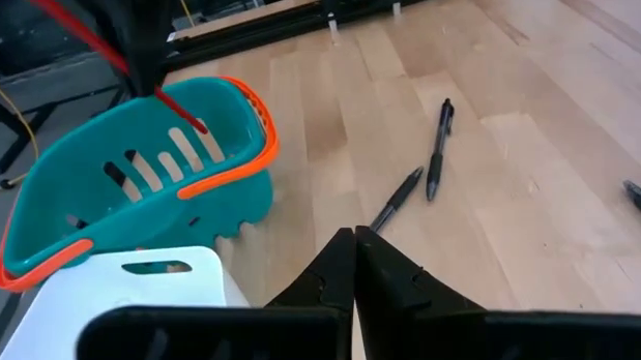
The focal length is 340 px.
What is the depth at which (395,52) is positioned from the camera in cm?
47.4

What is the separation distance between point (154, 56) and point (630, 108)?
0.424 m

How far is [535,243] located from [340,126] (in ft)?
0.756

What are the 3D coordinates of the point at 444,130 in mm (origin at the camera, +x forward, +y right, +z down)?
(347, 129, -51)

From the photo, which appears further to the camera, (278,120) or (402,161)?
(278,120)

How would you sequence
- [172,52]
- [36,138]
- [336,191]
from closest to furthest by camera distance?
[336,191] < [172,52] < [36,138]

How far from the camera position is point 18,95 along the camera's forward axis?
8.785 ft

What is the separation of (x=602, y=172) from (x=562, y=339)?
33.0 cm

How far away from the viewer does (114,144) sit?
0.352 meters

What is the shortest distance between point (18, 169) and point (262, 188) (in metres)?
2.460

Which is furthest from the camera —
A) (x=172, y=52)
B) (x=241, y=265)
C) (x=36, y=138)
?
(x=36, y=138)

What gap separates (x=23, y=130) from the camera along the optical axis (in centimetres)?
228.7

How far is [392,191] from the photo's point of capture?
320 mm

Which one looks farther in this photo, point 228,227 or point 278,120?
point 278,120

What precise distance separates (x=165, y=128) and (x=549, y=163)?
0.388 meters

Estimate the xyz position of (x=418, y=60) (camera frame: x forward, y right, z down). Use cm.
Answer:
(44.8, 13.2, -16.0)

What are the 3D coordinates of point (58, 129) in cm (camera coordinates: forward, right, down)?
(223.4, -175.3, -33.6)

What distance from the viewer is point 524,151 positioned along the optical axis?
0.315m

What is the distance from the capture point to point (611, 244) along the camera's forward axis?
24.5 cm

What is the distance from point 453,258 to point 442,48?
1.027 feet

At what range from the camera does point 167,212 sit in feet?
0.847

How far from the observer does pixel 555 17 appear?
0.441 metres

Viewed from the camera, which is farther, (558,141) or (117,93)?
(117,93)
